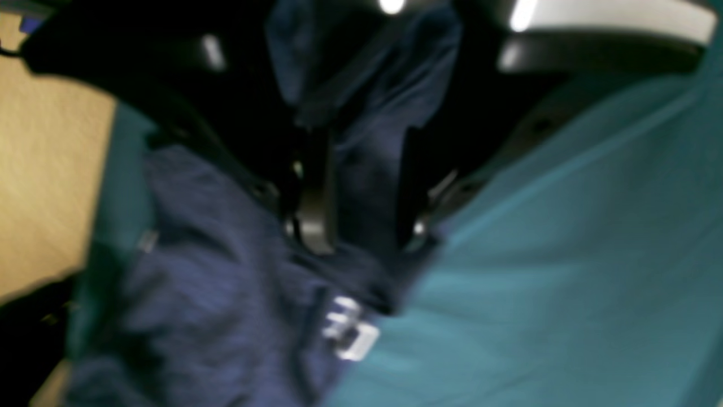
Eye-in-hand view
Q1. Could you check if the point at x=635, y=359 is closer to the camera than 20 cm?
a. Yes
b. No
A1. b.

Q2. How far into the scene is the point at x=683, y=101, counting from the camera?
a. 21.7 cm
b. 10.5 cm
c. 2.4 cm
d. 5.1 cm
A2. a.

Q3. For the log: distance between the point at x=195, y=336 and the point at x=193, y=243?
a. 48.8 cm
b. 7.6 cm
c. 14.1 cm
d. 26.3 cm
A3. b.

